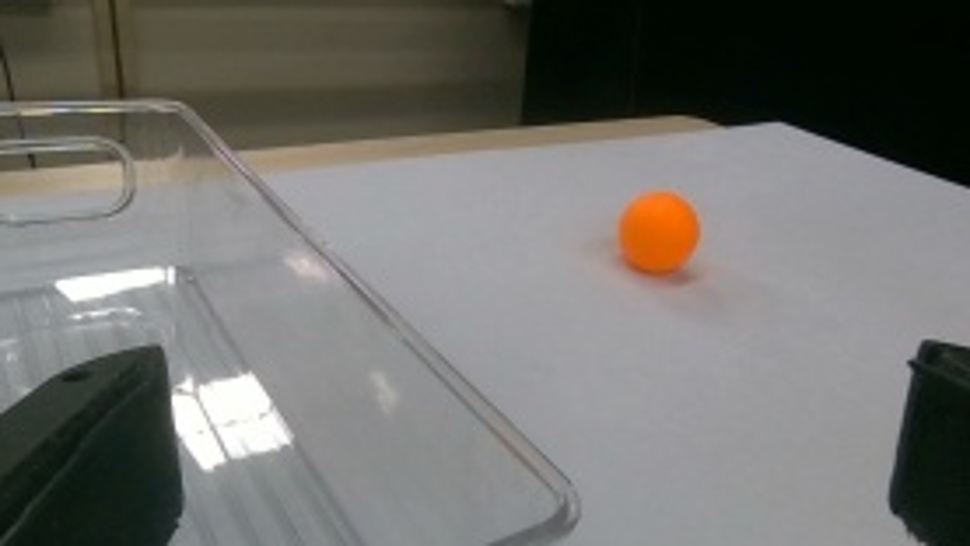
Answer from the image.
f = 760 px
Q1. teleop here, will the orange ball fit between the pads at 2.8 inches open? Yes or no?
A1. Yes.

